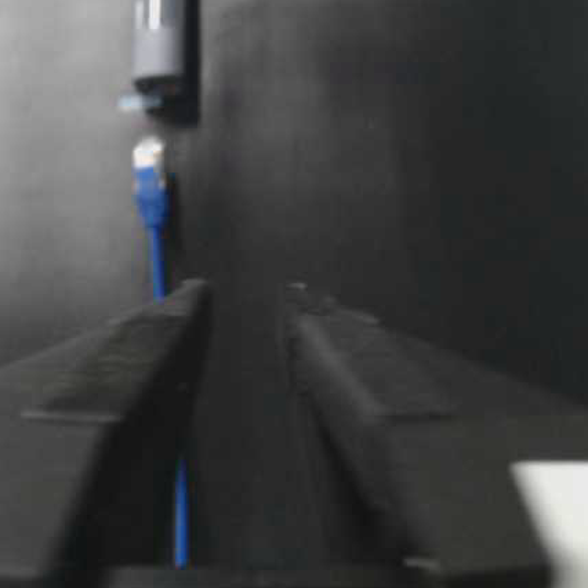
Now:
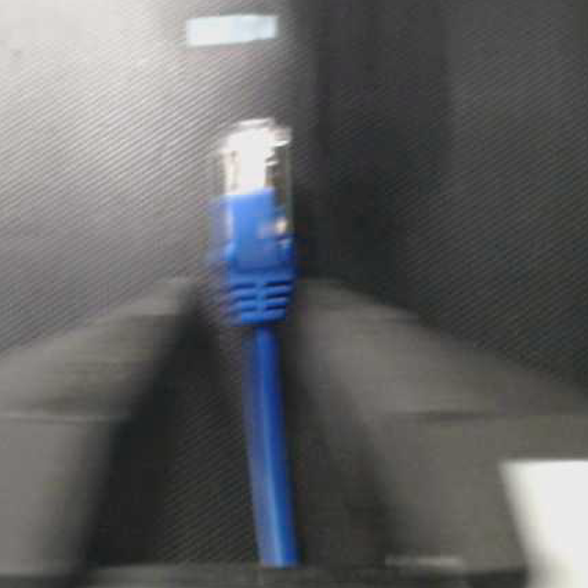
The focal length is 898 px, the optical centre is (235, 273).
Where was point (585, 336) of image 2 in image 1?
[298, 233]
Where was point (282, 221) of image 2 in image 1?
[159, 180]
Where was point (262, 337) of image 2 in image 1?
[151, 231]
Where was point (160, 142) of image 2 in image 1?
[105, 153]
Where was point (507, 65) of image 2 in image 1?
[265, 117]
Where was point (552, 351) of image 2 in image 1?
[283, 240]
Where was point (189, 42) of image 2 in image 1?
[119, 108]
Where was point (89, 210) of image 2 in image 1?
[71, 183]
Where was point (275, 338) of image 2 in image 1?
[157, 233]
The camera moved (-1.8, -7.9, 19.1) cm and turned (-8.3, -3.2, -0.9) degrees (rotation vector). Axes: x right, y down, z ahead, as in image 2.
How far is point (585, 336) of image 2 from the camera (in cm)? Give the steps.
Match in image 1: (298, 233)
Lens distortion: small
With the camera's turn undone = (298, 233) rotated by (8.3, 3.2, 0.9) degrees = (352, 102)
Disparity in y = 102 - 336 = -234 px
Pixels from centre = 102 - 273 = -171 px
Depth = (focal length × move down - pixels from centre × move ahead) / disparity = (898 × (-7.9) - (-171) × 19.1) / (-234) = (-7094.2 - (-3266.1)) / (-234) = -3828.1 / (-234) = 16.4 cm
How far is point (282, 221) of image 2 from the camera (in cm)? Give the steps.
Match in image 1: (159, 180)
Lens distortion: small
With the camera's turn undone = (159, 180) rotated by (8.3, 3.2, 0.9) degrees = (211, 45)
Disparity in y = 45 - 221 = -176 px
Pixels from centre = 45 - 273 = -228 px
Depth = (focal length × move down - pixels from centre × move ahead) / disparity = (898 × (-7.9) - (-228) × 19.1) / (-176) = (-7094.2 - (-4354.8)) / (-176) = -2739.4 / (-176) = 15.6 cm
